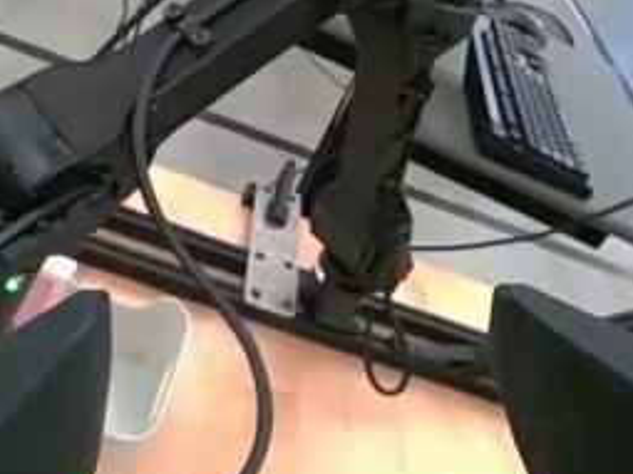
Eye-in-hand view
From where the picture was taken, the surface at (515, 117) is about 106.3 centimeters away.
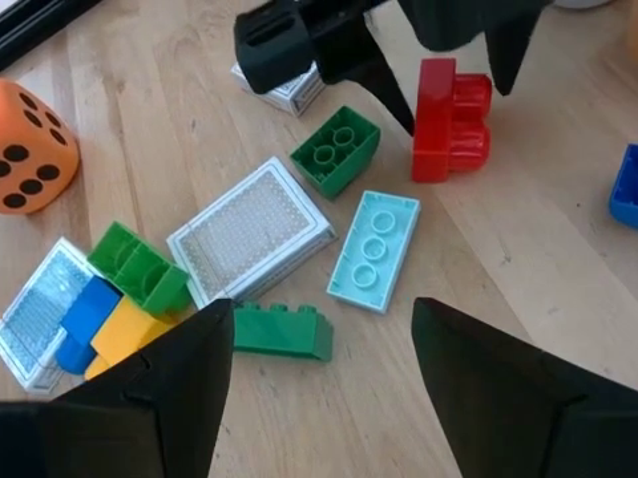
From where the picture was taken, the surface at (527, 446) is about 6.7 centimeters away.
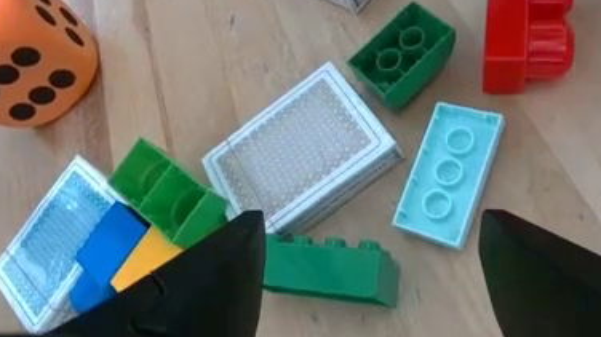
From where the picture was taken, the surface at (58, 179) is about 32.9 centimeters away.
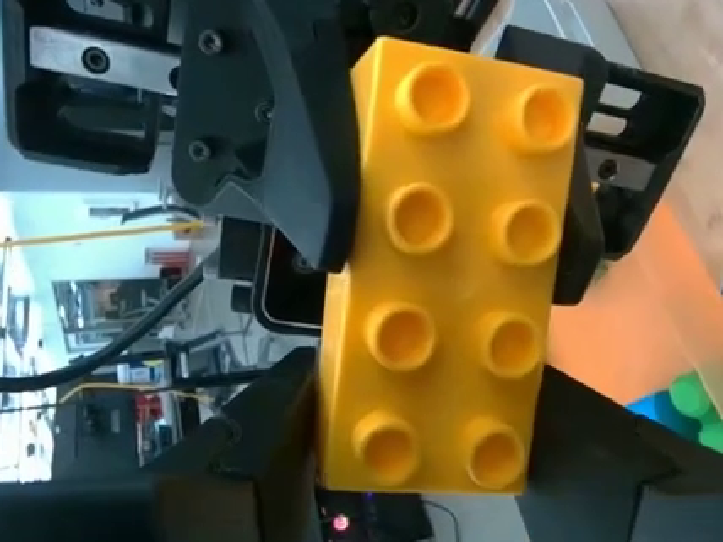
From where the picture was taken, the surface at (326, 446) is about 8.1 centimeters away.
